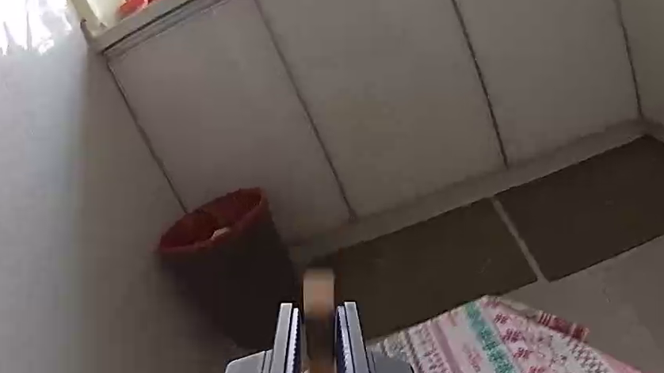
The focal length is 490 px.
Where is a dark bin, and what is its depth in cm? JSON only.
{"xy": [227, 253], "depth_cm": 96.2}
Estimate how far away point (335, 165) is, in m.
1.164
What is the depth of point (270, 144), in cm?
114.7
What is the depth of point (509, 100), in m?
1.069
